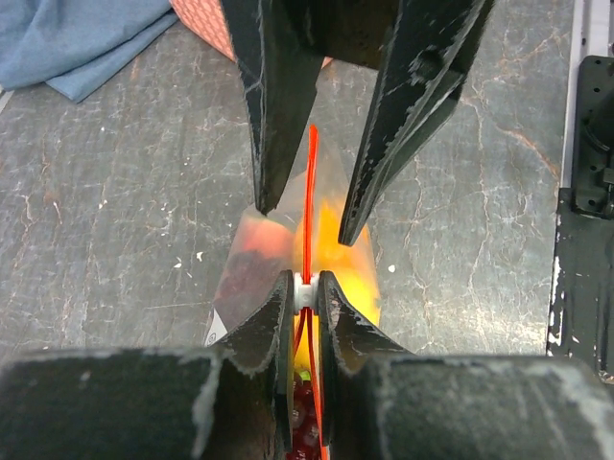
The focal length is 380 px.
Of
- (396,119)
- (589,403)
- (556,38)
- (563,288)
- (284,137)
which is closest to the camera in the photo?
(589,403)

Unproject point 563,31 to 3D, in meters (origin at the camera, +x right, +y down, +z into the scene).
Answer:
(0.308, -0.243, 0.454)

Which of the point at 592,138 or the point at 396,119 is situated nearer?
the point at 396,119

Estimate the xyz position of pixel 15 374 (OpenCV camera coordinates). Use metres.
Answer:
(-0.026, 0.013, 0.032)

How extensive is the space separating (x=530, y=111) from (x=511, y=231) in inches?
5.91

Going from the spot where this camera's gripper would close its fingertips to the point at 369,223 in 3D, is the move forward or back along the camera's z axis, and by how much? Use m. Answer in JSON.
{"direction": "forward", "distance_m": 0.245}

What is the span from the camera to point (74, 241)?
1.385ft

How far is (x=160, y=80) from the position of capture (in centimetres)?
49.2

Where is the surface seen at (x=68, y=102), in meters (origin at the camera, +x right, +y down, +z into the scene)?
(-0.327, -0.171, 0.495)

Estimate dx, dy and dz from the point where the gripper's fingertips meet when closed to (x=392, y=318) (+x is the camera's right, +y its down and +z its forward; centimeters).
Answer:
(7.9, 6.6, 21.0)

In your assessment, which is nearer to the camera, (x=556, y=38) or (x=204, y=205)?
(x=204, y=205)

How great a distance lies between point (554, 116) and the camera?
41.6cm

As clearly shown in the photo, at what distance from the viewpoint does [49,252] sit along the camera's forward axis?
0.421 metres

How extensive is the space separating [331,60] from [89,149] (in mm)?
323

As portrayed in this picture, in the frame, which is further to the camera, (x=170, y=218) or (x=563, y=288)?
(x=170, y=218)

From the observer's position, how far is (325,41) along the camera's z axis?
0.513 ft

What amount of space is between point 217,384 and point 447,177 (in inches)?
15.89

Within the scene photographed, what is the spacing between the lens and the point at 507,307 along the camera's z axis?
0.352m

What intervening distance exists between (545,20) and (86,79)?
59.3 cm

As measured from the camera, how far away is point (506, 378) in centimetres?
3.2

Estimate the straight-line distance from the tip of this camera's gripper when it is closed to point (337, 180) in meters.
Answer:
0.275

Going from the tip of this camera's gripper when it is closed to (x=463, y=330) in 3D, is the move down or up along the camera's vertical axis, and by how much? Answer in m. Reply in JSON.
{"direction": "down", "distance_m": 0.075}

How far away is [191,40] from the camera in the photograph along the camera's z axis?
0.511 metres

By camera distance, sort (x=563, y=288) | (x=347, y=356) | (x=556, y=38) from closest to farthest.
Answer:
(x=347, y=356), (x=563, y=288), (x=556, y=38)

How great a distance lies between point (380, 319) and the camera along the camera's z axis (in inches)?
14.17

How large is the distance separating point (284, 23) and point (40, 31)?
20.84 inches

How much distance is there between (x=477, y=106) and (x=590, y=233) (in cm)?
18.0
